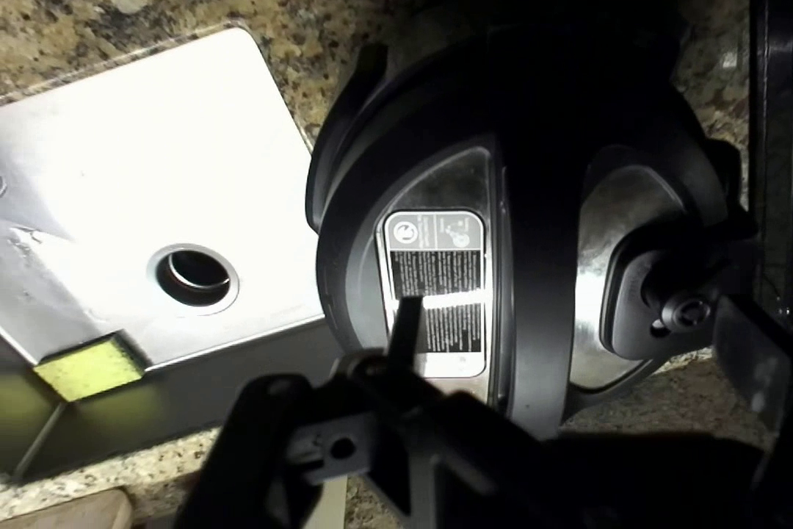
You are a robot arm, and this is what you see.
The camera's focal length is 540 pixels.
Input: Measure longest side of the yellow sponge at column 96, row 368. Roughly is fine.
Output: approximately 5 inches
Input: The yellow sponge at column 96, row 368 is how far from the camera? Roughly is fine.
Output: approximately 29 inches
